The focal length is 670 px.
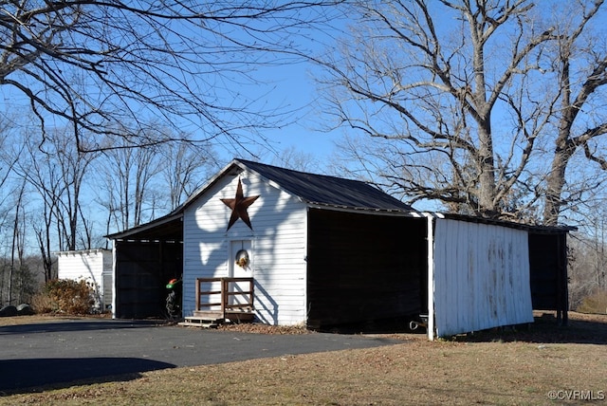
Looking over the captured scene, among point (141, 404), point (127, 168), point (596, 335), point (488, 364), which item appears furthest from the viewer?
point (127, 168)

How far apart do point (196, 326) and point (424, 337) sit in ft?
19.9

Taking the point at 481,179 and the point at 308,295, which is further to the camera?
the point at 481,179

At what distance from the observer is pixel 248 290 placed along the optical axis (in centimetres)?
1836

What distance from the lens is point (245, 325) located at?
1755 centimetres

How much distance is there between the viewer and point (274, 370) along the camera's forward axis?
994 centimetres

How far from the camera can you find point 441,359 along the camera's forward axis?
1142 centimetres

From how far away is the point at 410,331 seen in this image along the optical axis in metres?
17.9

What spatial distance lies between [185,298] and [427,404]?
13.4 meters

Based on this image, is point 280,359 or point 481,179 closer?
point 280,359

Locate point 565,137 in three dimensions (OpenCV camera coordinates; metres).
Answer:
(10.91, -2.74, 27.84)

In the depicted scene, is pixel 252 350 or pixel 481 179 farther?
pixel 481 179

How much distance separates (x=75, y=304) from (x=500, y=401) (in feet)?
70.6

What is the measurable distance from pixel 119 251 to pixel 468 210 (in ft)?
50.4

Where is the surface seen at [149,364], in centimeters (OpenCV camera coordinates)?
(-240, 251, 1041)

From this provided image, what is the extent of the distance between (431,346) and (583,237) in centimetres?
1962

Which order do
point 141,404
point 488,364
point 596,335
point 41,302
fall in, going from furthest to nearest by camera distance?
1. point 41,302
2. point 596,335
3. point 488,364
4. point 141,404

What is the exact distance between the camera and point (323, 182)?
71.2ft

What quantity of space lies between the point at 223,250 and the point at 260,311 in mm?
2261

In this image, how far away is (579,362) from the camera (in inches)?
448

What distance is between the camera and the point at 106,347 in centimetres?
1300

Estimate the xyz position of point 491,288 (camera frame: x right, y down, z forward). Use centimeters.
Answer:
(485, 221, 1723)

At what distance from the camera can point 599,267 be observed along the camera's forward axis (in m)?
52.9
